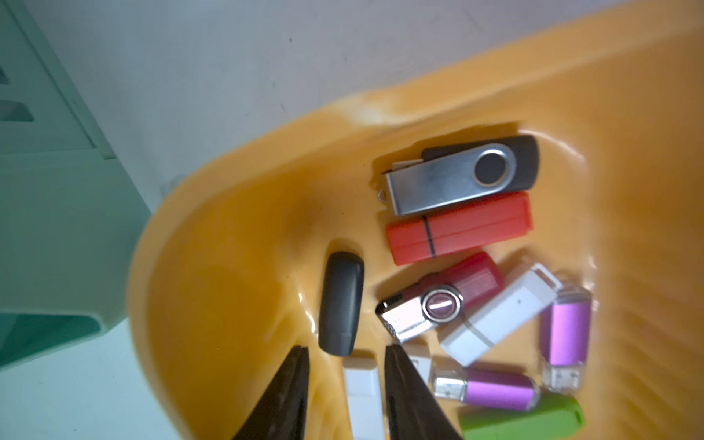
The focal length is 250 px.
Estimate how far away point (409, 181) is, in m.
0.095
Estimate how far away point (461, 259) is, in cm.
11.1
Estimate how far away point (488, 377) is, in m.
0.123
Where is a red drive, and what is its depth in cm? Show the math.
Position in the image: (492, 220)
Edges: (455, 208), (466, 249)
Size in pixels = √((466 - 455)² + (249 - 208)²) = 42 px
Actual size ≈ 1.7 cm
Depth = focal length × actual size / size in pixels = 250 × 1.7 / 42 = 10.1 cm
